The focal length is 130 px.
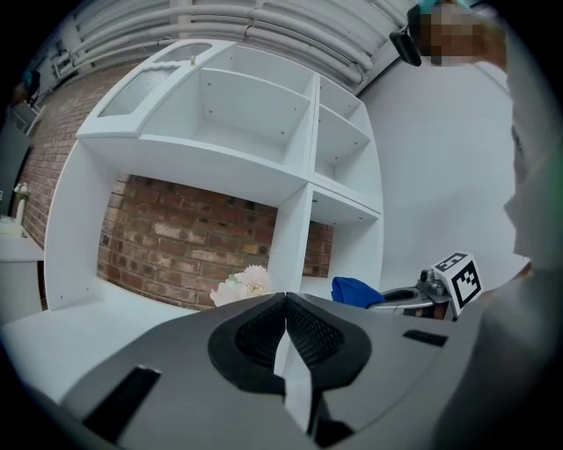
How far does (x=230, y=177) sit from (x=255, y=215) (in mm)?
247

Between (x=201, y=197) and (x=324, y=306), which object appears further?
(x=201, y=197)

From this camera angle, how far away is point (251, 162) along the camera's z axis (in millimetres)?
250

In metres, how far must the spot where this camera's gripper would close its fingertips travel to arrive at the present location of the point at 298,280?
0.159

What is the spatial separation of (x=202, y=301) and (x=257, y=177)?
506 millimetres

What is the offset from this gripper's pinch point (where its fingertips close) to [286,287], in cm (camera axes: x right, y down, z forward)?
(-0.5, 8.3, 17.0)

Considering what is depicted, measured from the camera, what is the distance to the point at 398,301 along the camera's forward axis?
151mm

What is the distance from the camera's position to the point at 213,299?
0.214 metres

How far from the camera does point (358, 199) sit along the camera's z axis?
0.343m

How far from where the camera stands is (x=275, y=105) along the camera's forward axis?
38.2 cm

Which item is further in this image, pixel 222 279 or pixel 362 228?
pixel 222 279

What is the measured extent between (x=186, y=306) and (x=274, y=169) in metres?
0.585

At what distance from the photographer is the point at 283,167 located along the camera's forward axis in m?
0.270

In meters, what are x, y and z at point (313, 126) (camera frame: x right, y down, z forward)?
(0.083, -0.291, 0.325)

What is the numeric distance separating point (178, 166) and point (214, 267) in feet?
1.225

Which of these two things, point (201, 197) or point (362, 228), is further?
point (201, 197)

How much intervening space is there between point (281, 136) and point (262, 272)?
56.3cm

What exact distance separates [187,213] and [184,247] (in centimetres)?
13.5

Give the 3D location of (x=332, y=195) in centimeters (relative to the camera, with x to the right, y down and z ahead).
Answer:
(11.6, -7.7, 31.0)

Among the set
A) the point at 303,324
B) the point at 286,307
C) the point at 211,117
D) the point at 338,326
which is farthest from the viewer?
the point at 211,117

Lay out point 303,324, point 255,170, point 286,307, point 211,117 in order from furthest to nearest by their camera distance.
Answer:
point 211,117
point 255,170
point 286,307
point 303,324

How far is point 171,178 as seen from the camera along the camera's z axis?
1.175 ft

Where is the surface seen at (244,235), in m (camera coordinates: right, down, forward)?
(-0.163, 0.038, 0.531)

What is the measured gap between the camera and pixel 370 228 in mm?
402

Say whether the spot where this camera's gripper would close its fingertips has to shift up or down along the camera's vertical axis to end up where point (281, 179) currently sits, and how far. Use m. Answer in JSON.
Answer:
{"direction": "up", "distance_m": 0.164}

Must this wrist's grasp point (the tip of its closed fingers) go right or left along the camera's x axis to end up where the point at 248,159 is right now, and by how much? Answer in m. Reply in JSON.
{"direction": "left", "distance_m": 0.081}

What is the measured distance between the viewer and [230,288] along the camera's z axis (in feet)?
0.718
